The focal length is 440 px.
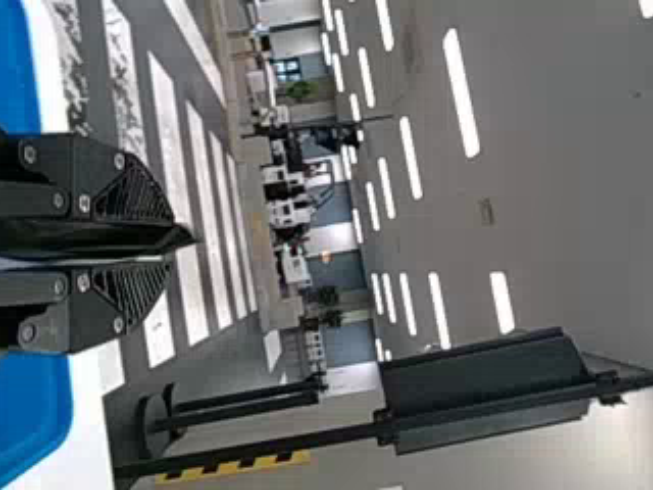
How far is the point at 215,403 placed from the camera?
2446 mm

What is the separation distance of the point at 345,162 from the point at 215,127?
5.619 metres

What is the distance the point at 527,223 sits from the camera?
3422 mm

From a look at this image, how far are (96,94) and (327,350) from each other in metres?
9.302

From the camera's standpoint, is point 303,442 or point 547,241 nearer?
point 303,442

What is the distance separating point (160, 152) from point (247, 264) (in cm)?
315.6

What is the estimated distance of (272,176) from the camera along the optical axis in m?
8.555

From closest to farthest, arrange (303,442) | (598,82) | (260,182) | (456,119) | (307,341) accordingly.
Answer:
(303,442)
(598,82)
(456,119)
(260,182)
(307,341)

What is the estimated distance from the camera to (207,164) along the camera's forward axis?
4.564 meters

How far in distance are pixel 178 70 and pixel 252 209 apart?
3.062 m

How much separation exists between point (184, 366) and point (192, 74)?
123.94 inches

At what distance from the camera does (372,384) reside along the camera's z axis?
419.72 inches

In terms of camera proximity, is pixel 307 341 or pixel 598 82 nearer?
pixel 598 82

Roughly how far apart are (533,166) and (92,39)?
114.56 inches

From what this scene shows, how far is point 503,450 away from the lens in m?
2.142

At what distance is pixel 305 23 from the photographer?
1006.1 centimetres

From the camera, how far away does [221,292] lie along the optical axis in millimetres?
4159

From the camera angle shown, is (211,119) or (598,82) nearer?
(598,82)

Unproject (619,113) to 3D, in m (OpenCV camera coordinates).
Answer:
(1.499, -0.676, 2.293)

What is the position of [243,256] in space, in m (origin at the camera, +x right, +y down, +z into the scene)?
(-1.090, 0.147, 5.783)

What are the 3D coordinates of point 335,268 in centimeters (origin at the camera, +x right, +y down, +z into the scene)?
(21.6, 57.4, 1088.0)

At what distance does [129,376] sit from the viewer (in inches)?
79.06

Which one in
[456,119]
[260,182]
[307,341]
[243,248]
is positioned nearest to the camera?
[456,119]
